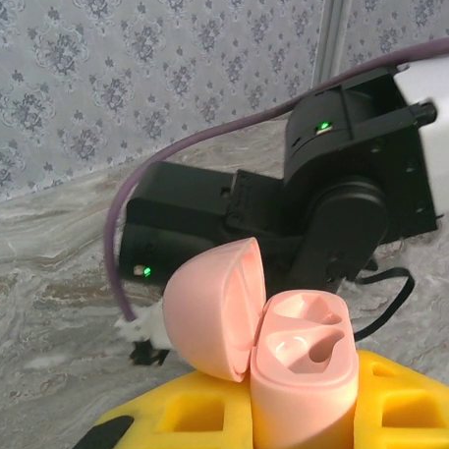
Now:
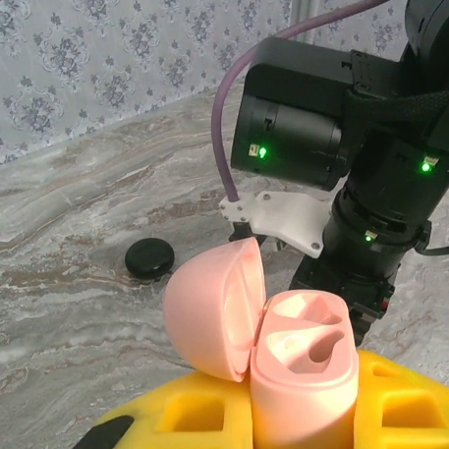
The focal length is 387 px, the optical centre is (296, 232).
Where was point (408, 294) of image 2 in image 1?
[424, 322]
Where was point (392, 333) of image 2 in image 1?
[408, 359]
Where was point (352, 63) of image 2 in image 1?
moved
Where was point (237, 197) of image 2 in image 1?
moved
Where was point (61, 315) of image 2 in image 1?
[98, 327]
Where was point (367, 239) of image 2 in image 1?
moved
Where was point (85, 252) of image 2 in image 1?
hidden
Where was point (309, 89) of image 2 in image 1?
moved
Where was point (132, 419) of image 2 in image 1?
on the gripper
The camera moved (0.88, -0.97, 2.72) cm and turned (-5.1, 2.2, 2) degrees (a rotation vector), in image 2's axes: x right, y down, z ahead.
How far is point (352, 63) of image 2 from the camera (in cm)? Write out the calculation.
Same point in image 1: it moved, so can't triangulate
Estimated depth ≈ 19.6 cm
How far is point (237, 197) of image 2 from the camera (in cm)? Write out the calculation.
Same point in image 1: it moved, so can't triangulate
Estimated depth ≈ 28.5 cm
